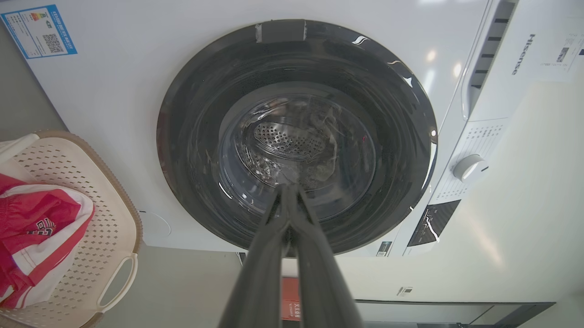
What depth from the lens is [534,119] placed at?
0.402 metres

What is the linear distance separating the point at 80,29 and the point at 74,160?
0.696 feet

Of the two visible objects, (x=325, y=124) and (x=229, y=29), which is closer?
(x=229, y=29)

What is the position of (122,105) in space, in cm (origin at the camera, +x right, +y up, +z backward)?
(-29.6, 9.1, -39.0)

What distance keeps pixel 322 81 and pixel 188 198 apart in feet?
1.166

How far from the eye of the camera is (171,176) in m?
0.436

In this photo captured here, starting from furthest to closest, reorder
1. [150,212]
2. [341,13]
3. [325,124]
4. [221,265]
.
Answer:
[221,265], [150,212], [325,124], [341,13]

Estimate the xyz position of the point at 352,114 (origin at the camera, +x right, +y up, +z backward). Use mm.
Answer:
(107, 71, -377)

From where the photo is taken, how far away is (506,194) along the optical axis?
0.534m

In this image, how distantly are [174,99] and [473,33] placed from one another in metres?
0.440

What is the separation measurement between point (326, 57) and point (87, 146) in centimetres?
40.3

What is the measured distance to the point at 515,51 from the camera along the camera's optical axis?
28.6 cm

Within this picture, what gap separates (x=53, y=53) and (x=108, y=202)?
0.278m

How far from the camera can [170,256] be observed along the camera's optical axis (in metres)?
0.786

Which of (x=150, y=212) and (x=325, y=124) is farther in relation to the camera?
(x=150, y=212)

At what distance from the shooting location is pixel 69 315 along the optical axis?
34.4 centimetres

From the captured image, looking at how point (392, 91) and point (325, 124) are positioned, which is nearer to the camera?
point (392, 91)

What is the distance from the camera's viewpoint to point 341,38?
293 millimetres

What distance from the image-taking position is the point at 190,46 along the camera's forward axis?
325 mm

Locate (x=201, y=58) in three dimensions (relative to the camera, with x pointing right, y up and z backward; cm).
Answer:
(-12.7, 14.0, -31.9)

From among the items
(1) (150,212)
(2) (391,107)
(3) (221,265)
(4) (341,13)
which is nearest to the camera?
(4) (341,13)

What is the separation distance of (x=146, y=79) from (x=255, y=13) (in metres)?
0.208

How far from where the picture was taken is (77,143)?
34.3cm
